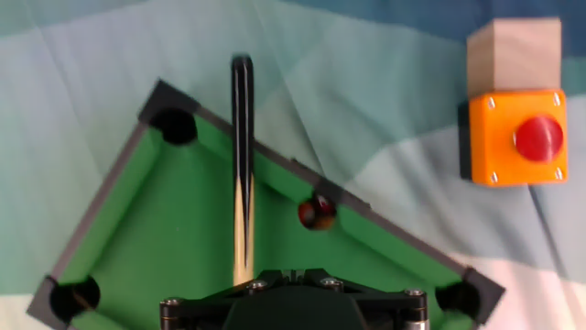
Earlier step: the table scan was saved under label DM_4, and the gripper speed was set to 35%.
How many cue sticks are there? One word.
One

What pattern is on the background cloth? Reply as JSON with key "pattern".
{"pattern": "large patches of pale colour"}

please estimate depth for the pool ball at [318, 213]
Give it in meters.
roughly 0.405 m

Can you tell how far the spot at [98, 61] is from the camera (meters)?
roughly 0.423 m

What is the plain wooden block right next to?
the orange box

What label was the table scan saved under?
The table scan was saved under label DM_4.

